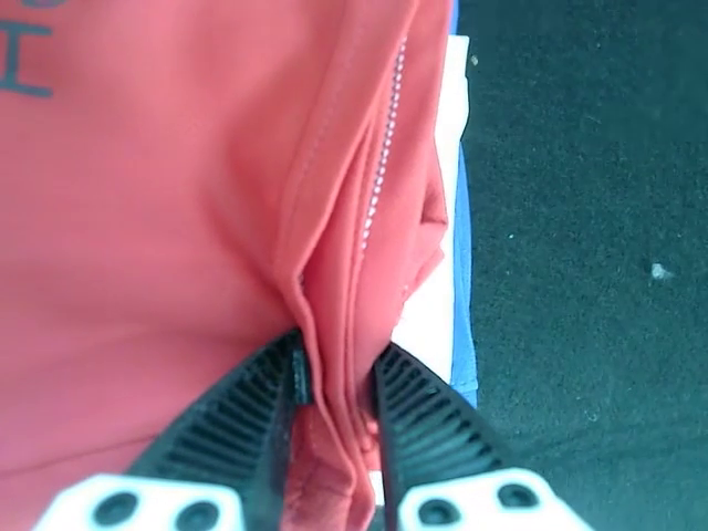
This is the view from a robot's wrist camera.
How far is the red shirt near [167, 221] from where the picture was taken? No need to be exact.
approximately 5 in

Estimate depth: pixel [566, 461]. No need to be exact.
approximately 8 in

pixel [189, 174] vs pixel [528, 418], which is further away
pixel [528, 418]

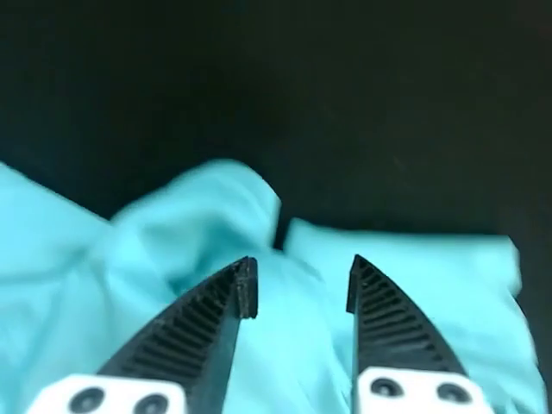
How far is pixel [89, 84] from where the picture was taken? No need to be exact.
approximately 8 in

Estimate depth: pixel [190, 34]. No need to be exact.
approximately 9 in

